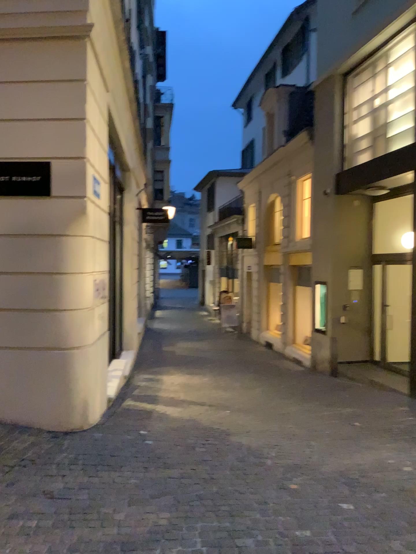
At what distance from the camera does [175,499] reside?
10.6 feet

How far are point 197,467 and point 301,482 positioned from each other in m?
0.85

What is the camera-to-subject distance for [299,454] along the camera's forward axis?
14.2 feet

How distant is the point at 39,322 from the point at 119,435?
137 cm

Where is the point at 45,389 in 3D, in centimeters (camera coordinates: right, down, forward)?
(-162, 119, 460)

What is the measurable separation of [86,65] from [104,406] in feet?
11.6

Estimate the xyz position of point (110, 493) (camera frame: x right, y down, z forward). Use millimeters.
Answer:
(-686, 1580, 3254)

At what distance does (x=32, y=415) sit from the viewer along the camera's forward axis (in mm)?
4598

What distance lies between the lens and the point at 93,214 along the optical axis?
4621mm

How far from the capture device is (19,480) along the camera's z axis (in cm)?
339

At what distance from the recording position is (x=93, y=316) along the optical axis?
4.75 m

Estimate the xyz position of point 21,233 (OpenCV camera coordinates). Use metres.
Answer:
(-1.86, -0.37, 4.61)

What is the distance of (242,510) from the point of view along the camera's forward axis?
10.1ft

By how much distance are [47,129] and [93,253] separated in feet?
4.26

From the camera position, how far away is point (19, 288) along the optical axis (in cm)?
462

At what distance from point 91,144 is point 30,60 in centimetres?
103

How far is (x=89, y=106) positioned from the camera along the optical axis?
4551 millimetres
